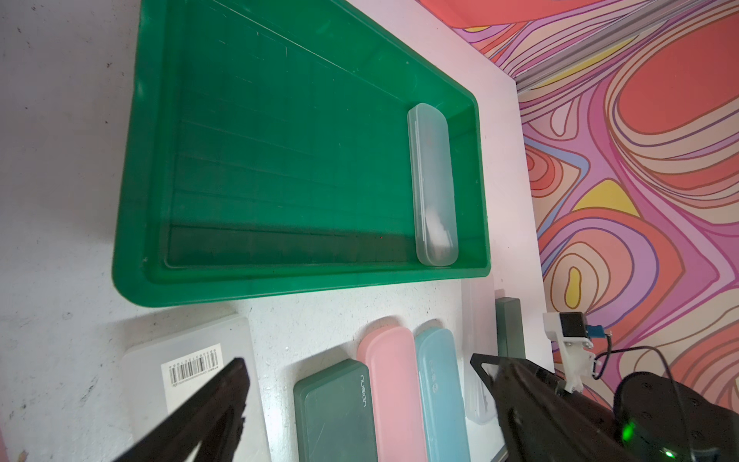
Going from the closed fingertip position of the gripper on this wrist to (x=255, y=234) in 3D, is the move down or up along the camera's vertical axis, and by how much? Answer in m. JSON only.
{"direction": "up", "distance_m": 0.044}

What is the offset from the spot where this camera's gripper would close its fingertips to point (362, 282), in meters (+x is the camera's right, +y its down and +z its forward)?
(-0.006, -0.008, 0.116)

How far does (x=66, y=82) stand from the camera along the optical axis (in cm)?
16.4

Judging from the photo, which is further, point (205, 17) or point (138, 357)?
point (205, 17)

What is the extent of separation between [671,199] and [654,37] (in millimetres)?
307

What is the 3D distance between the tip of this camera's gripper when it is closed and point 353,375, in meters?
0.169

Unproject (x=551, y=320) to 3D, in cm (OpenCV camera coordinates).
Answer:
(25.6, 12.4, 36.6)

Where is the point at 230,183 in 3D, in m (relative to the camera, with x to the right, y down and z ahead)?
(-0.116, -0.034, 0.214)

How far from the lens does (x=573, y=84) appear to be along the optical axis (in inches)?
24.49

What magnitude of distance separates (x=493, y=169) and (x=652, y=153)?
1.054ft

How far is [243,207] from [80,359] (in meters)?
0.128

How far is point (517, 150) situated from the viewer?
62.0 cm

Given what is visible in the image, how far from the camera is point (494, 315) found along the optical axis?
45.5 centimetres

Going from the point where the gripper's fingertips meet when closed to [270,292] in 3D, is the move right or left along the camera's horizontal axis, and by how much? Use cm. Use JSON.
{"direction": "left", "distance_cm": 6.5}

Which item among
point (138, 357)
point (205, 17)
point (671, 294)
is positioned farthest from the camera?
point (671, 294)

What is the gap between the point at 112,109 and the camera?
176 mm

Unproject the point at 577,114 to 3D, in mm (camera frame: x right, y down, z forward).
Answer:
(495, -252, 618)

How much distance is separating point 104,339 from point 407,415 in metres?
0.280

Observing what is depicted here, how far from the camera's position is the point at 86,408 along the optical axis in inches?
6.05

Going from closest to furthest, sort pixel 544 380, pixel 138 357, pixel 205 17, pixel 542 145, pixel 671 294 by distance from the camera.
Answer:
pixel 138 357, pixel 205 17, pixel 544 380, pixel 671 294, pixel 542 145

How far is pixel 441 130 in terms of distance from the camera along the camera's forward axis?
15.15 inches

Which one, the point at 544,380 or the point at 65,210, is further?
the point at 544,380

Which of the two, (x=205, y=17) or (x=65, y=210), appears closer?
(x=65, y=210)

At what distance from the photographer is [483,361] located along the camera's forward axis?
37.1cm

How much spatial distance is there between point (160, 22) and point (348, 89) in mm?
185

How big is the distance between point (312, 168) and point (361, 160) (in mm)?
65

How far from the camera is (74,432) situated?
0.150 m
